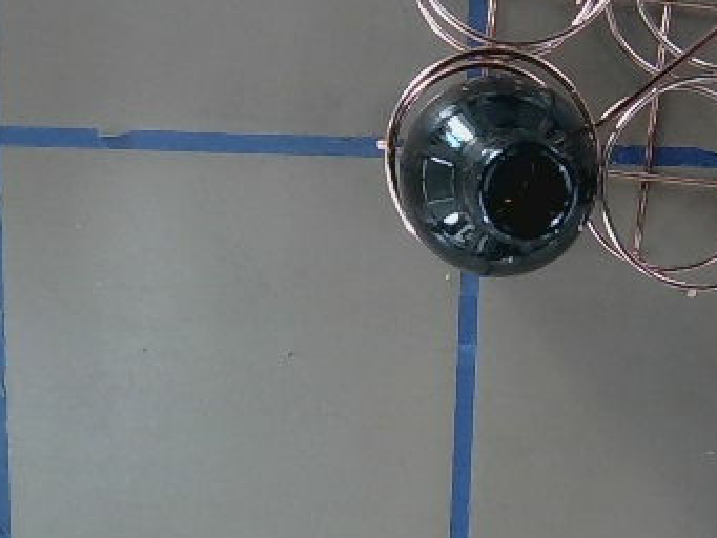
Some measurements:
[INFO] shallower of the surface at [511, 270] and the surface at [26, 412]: surface at [511, 270]
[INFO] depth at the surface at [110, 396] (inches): 20.8
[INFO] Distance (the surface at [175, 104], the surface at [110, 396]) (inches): 6.2
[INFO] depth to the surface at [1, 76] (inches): 20.1
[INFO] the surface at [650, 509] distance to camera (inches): 20.2
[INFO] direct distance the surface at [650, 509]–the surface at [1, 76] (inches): 15.9
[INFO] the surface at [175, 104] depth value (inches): 19.9
